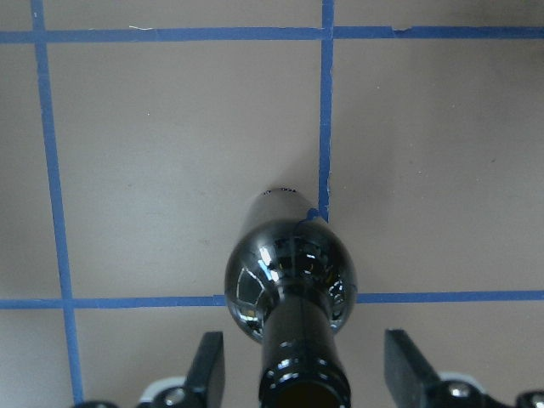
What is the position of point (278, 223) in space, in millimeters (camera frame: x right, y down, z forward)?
(1, 12, 214)

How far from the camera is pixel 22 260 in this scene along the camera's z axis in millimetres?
363

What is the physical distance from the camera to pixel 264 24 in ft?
1.077

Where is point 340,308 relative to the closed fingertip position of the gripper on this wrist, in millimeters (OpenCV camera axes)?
(22, -5, 41)

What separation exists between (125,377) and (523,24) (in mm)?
489

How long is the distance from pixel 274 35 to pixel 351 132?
0.344 ft

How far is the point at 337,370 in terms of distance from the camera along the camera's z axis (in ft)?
0.390

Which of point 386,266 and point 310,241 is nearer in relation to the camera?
point 310,241

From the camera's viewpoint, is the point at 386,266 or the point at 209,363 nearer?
the point at 209,363

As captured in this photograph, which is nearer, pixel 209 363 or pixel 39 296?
pixel 209 363

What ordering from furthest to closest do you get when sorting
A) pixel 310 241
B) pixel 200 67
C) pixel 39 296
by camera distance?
pixel 39 296, pixel 200 67, pixel 310 241

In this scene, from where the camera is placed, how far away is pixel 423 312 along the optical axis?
1.249ft

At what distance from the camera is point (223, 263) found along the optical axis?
1.205ft

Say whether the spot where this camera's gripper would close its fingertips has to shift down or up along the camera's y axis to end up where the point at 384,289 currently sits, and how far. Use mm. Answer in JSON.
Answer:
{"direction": "down", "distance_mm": 24}

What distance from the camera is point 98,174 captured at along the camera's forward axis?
349 millimetres

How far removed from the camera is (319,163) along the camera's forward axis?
35.1 centimetres

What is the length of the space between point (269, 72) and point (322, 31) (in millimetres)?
56

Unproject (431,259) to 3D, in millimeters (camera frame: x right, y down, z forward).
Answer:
(146, 55, 371)

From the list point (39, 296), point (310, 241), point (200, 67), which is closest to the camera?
point (310, 241)

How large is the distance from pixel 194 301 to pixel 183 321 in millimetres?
24

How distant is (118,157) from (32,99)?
0.283 feet

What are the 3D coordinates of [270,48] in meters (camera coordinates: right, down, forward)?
(-0.005, -0.130, 0.332)

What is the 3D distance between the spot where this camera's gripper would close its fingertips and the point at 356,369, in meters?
0.264

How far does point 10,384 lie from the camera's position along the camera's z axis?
0.387 m

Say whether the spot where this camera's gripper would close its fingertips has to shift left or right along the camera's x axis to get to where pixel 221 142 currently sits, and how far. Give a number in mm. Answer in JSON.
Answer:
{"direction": "left", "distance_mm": 60}

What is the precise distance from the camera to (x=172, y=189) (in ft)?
1.159

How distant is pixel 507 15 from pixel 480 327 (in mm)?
287
